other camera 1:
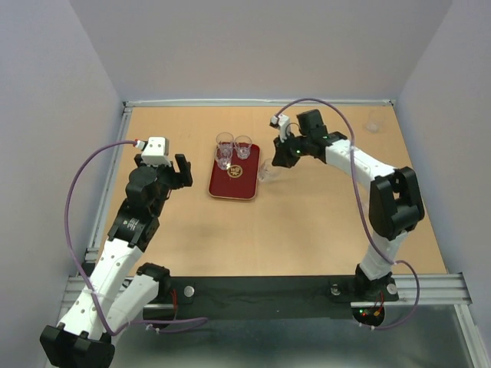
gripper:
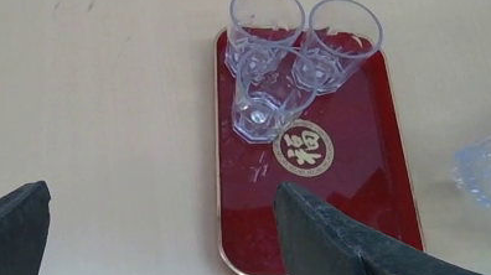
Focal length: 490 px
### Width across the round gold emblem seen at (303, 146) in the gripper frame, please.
5.0 cm

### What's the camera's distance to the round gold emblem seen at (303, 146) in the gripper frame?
42.7 cm

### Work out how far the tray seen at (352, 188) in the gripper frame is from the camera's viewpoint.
41.3 cm

